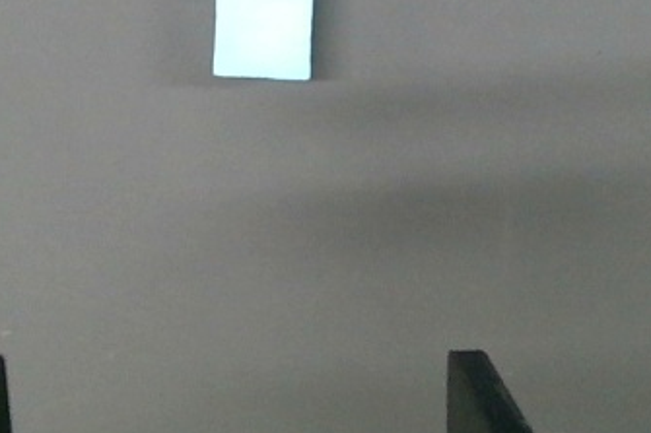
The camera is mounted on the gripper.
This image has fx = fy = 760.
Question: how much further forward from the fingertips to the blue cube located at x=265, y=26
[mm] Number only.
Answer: 293

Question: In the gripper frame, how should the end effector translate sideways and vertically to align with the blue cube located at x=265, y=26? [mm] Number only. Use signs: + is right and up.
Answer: 2, 91

